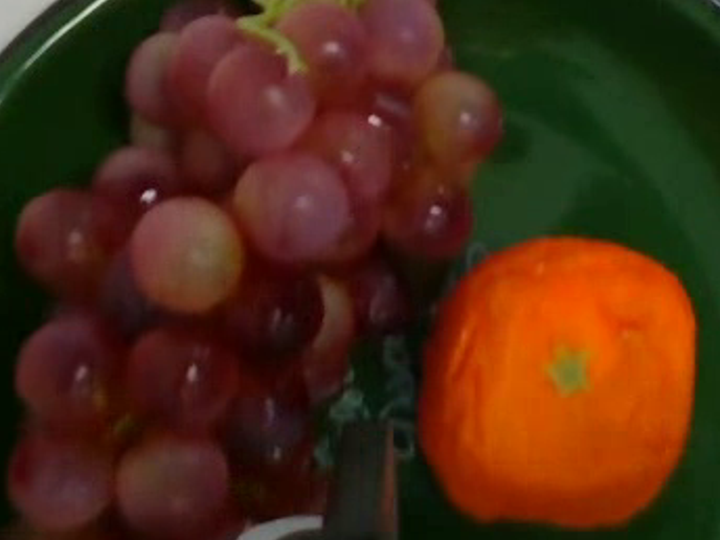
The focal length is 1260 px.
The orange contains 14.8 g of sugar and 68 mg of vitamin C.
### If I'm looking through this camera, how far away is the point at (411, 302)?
Its depth is about 280 mm.

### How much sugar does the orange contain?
14.8 g

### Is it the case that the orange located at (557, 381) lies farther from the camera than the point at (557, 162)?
no

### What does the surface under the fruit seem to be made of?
It looks like smooth, glossy ceramic or plastic.

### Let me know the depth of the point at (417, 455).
290 mm from the camera.

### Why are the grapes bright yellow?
They aren't; they're mostly reddish-purple.

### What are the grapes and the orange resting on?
A dark green plate or dish

